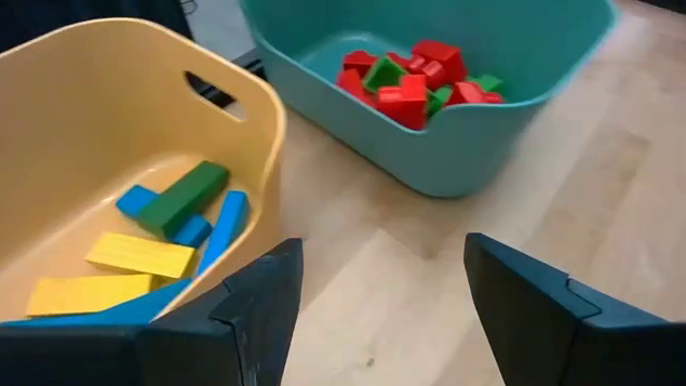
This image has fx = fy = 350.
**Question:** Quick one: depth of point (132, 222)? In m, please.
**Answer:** 0.276

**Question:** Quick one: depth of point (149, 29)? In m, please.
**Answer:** 0.227

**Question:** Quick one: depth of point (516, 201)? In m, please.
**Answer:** 0.293

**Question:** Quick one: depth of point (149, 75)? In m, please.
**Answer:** 0.252

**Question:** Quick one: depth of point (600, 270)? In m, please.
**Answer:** 0.258

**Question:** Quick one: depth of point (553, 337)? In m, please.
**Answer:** 0.063

